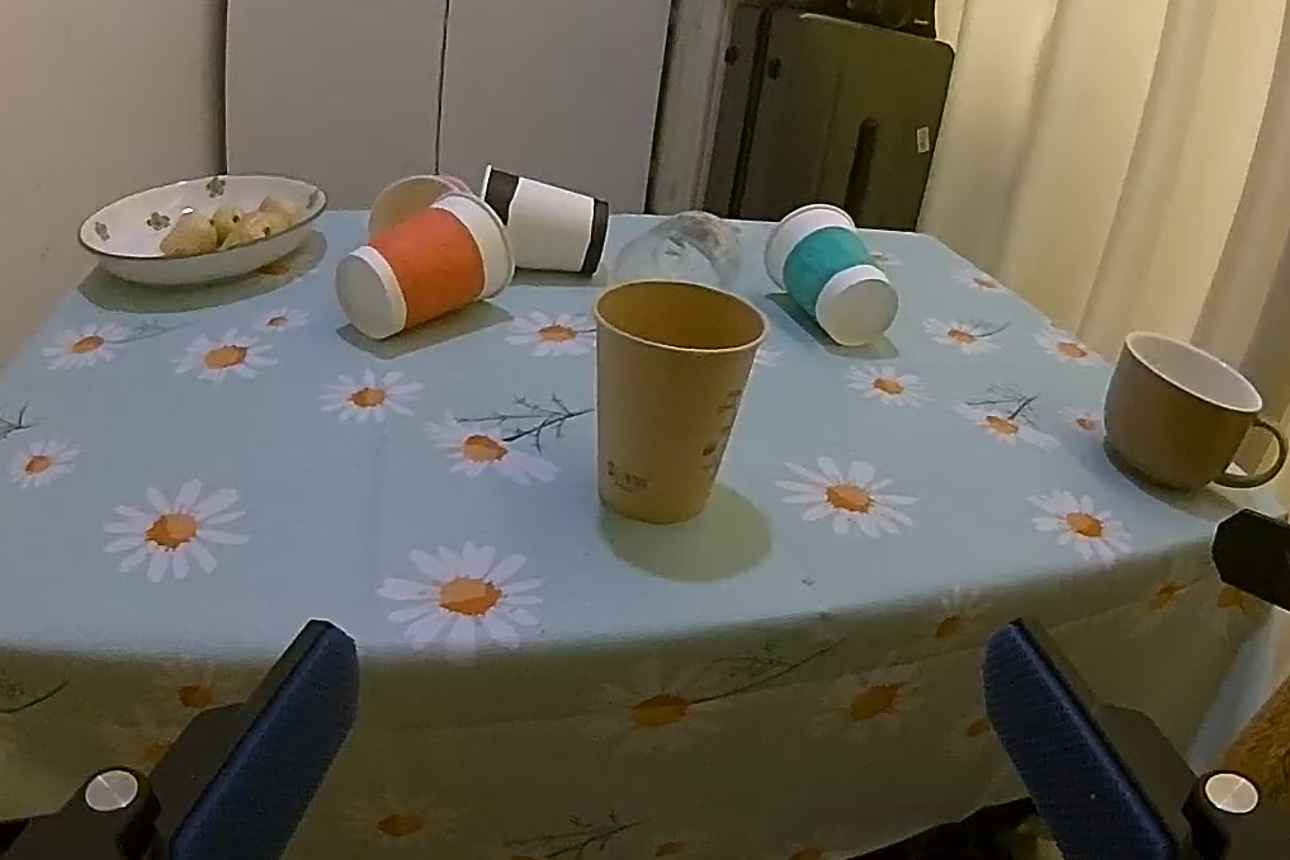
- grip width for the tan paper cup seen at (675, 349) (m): 0.06
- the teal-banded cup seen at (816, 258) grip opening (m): 0.06
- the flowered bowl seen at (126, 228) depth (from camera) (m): 0.52
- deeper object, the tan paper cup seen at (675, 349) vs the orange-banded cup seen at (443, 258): orange-banded cup
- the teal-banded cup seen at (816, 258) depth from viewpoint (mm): 530
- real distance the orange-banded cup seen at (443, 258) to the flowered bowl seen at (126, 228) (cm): 33
